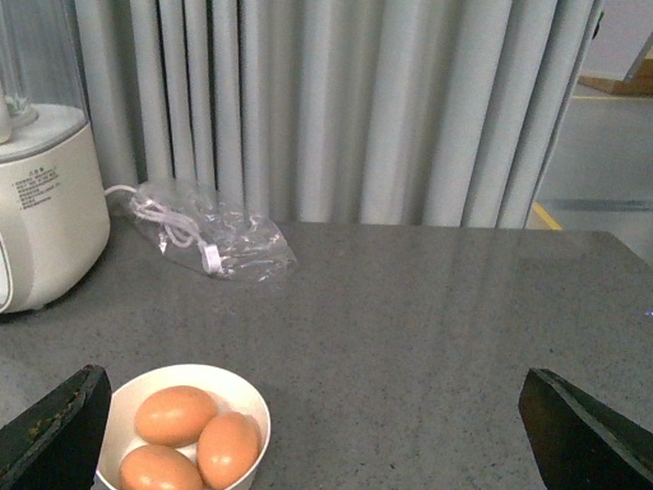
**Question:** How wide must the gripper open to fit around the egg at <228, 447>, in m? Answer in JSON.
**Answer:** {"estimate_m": 0.051}

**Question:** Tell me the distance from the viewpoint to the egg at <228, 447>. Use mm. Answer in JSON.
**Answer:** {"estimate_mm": 329}

